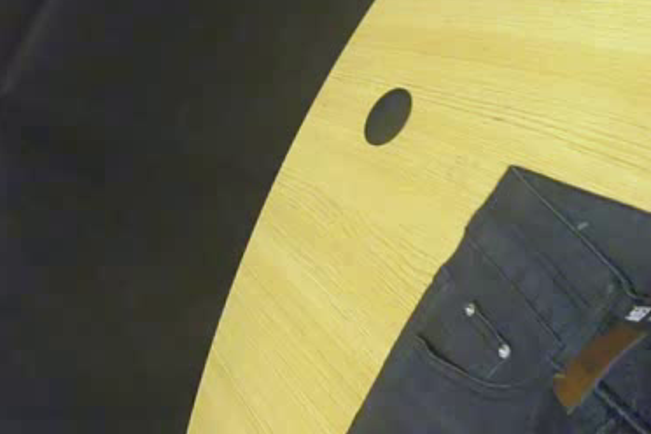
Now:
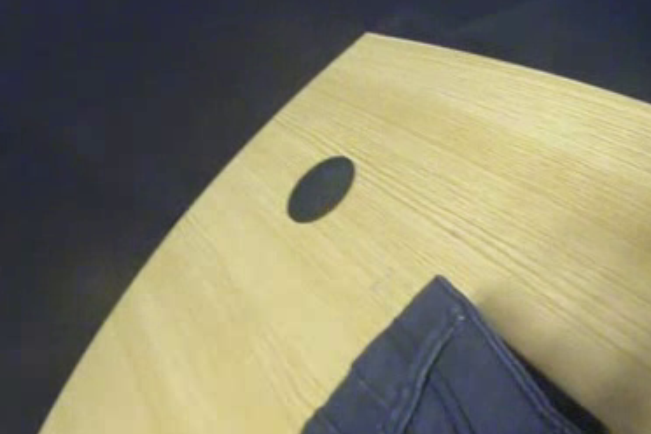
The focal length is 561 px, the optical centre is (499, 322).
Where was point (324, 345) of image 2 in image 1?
[427, 228]
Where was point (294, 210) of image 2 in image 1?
[371, 138]
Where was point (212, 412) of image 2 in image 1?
[352, 304]
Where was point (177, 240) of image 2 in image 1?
[280, 191]
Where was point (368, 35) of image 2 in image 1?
out of view
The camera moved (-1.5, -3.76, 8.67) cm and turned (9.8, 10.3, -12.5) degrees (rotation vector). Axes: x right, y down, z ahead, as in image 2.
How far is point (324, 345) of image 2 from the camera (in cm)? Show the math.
In image 1: (427, 228)
Lens distortion: too large to triangulate
Depth by eye ≈ 27.6 cm
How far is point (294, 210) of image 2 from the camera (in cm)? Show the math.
In image 1: (371, 138)
Lens distortion: too large to triangulate
Depth by eye ≈ 34.6 cm
